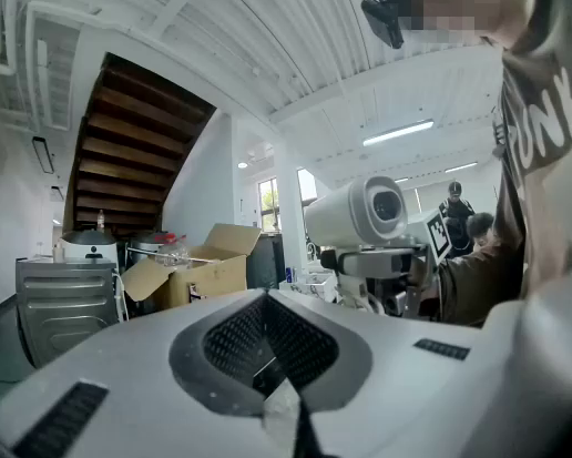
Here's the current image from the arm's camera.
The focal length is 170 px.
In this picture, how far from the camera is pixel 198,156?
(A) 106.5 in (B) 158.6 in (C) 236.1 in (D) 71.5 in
D
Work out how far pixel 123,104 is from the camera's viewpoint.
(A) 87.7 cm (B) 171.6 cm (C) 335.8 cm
A
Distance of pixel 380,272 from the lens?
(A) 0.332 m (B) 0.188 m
B
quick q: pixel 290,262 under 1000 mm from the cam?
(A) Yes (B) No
B
